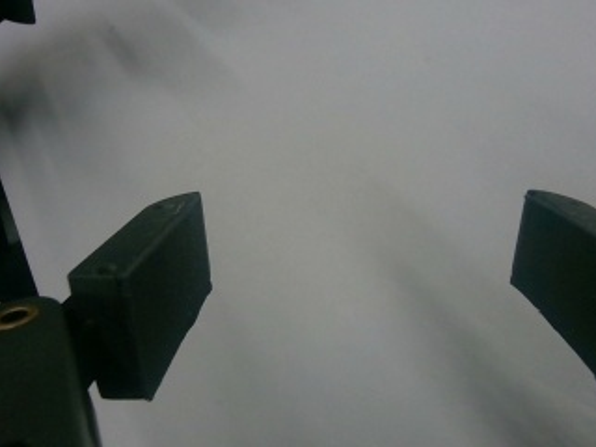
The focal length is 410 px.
> Answer this for the image: pixel (x=200, y=256) closer to the camera than pixel (x=187, y=129)? Write 1 for yes and 0 for no.
1
> What's the length of the vector from pixel (x=23, y=235) to pixel (x=468, y=364), in inches?
10.5
> Tell me if pixel (x=170, y=224) is beyond 2 inches from the camera. Write 1 for yes and 0 for no.
1
> I want to know how far pixel (x=23, y=235) is from the camera. [inches]
10.5
